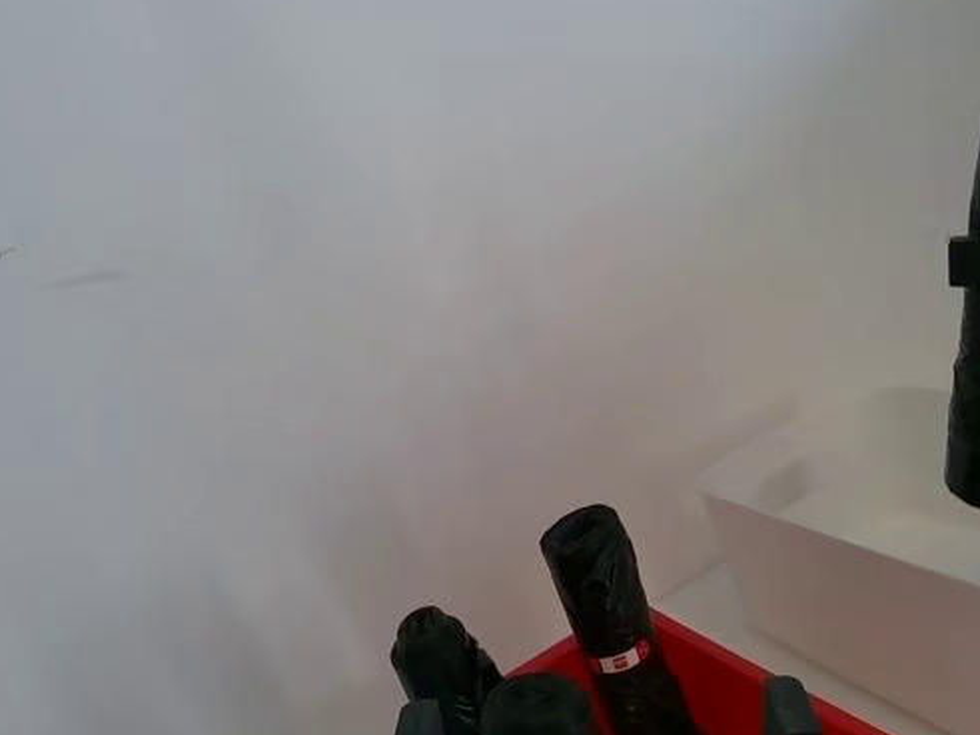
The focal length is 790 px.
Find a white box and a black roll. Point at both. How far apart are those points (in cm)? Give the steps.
White box: at (915, 592), depth: about 38.8 cm
Black roll: at (587, 548), depth: about 39.4 cm
Difference across the image: about 16.3 cm
Depth difference = 39.4 - 38.8 = 0.6 cm
Straight-line distance = sqrt(difference across the image^2 + depth difference^2) = sqrt(16.3^2 + 0.6^2) = 16.3 cm
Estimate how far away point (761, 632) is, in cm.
54.6
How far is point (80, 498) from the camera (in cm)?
42.4
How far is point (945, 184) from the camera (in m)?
0.726
